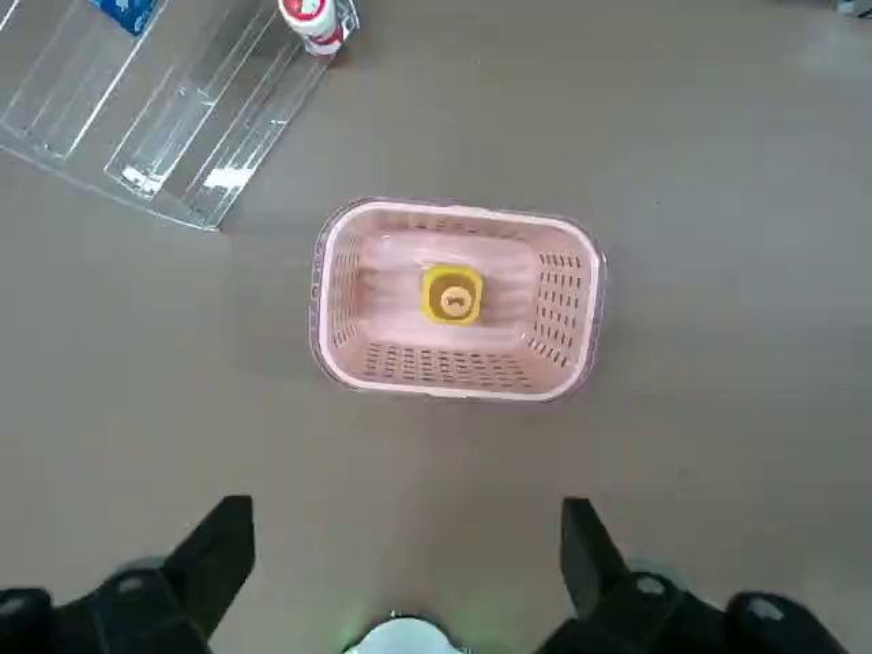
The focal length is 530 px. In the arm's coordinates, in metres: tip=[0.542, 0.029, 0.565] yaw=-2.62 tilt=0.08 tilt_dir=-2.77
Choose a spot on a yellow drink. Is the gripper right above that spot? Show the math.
Yellow drink: pixel (453, 294)
Going straight down, the gripper lands at: (406, 314)
Offset right in the picture ≈ 0.044 m
Offset up in the picture ≈ 0.040 m
Picture right, in the arm's axes = (cos(yaw), sin(yaw)) = (cos(-2.62), sin(-2.62)) = (-0.867, -0.498)
Picture up, in the arm's axes = (-sin(yaw), cos(yaw)) = (0.498, -0.867)
Move = offset right × picture right + offset up × picture up = 0.044 × (-0.867, -0.498) + 0.040 × (0.498, -0.867) = (-0.018, -0.057) m
New position = tip + move = (0.542, 0.029) + (-0.018, -0.057) = (0.524, -0.028) m
Distance to move = √((-0.018)² + (-0.057)²) = 0.060 m
Lined up (within 0.02 m)? 0.060 ≥ 0.02, so no
